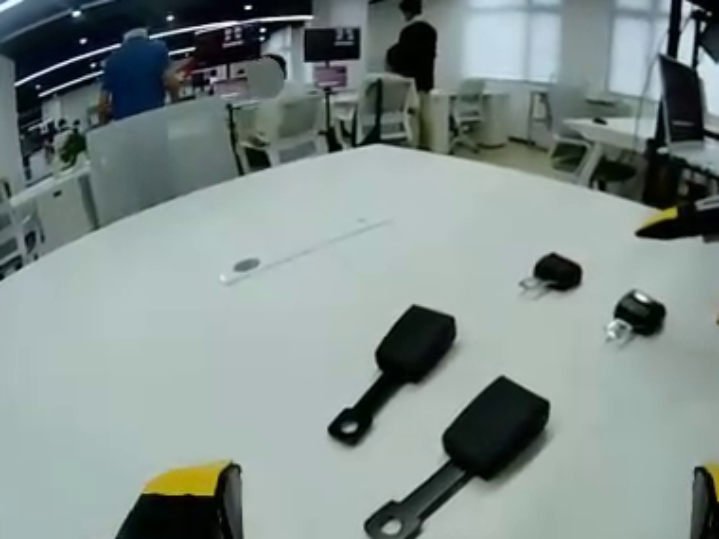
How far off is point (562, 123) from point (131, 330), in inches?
It's about 90.2 in.
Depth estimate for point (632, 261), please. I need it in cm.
The depth is 45.2 cm.
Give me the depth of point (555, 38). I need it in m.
Roughly 3.533 m.
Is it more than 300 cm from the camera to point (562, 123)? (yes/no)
no
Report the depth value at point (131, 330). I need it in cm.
The depth is 44.7 cm.
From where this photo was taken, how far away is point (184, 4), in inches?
It's about 175.0 in away.
